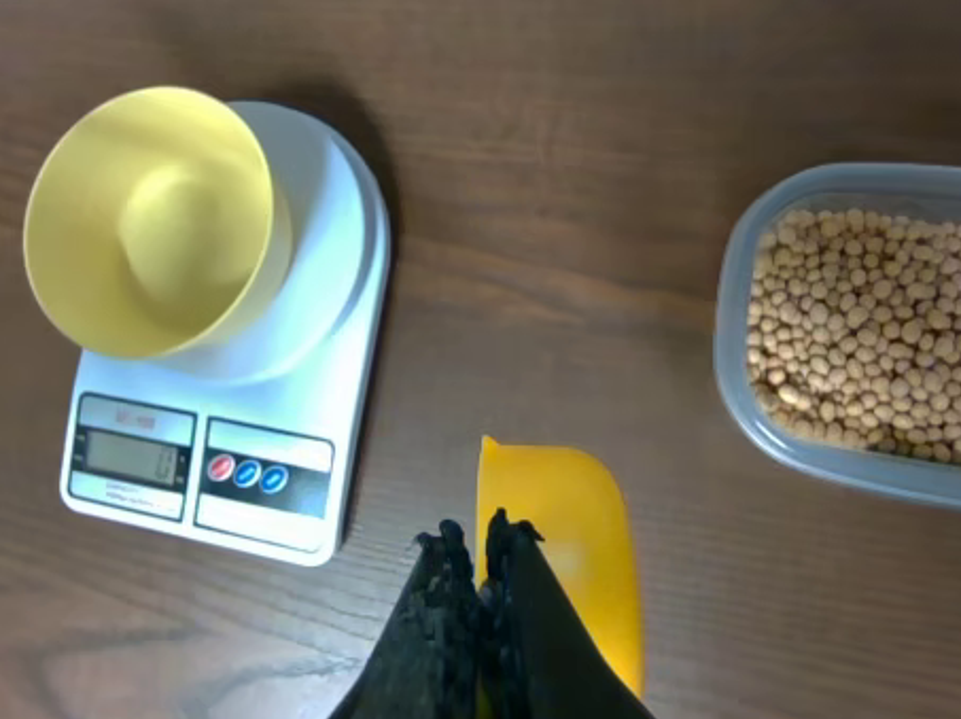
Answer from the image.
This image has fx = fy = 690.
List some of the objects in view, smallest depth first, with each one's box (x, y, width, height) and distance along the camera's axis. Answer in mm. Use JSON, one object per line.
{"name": "white digital kitchen scale", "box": [59, 102, 331, 464], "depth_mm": 335}
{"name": "yellow bowl", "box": [23, 87, 268, 271], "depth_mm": 339}

